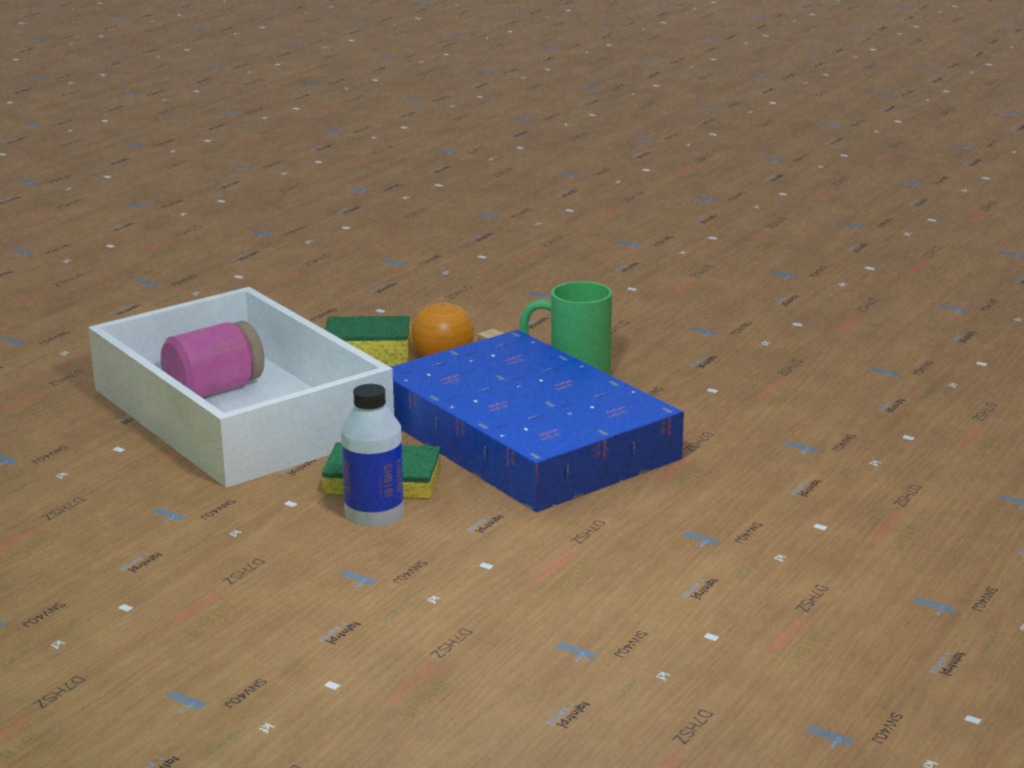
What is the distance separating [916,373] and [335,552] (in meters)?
0.737

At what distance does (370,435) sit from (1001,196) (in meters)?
1.299

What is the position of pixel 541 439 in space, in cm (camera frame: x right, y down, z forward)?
(2.9, 5.4, 172.6)

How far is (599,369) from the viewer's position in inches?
77.20

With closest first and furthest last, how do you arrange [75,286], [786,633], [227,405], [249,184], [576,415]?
[786,633], [576,415], [227,405], [75,286], [249,184]

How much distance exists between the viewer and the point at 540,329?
83.71 inches

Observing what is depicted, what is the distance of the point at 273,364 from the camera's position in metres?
2.028

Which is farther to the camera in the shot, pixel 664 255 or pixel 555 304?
pixel 664 255

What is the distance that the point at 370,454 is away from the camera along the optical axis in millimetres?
1649

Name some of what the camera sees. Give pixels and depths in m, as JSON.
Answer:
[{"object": "bottle", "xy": [372, 460], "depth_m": 1.652}, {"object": "jar", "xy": [214, 357], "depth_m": 1.912}]

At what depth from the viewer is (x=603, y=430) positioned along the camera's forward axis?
68.65 inches

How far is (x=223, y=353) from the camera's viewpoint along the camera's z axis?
1919 millimetres

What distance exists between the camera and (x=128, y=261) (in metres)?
2.353

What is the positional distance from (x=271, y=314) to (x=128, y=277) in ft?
1.230

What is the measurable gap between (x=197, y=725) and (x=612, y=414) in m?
0.573

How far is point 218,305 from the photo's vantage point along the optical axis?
2.025 m

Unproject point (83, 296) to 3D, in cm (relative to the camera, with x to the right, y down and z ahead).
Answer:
(-54.0, -11.0, 223.7)

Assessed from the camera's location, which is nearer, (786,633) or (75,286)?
(786,633)
